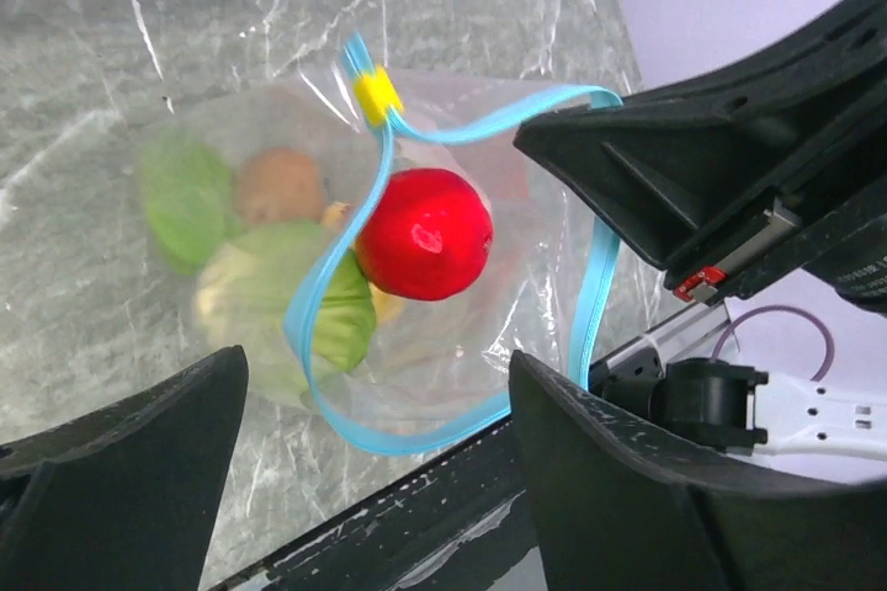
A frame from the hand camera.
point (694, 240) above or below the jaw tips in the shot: Above
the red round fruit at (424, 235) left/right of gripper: Right
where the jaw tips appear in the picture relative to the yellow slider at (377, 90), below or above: Below
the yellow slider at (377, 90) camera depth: 205 millimeters
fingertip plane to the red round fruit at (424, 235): 104 millimeters
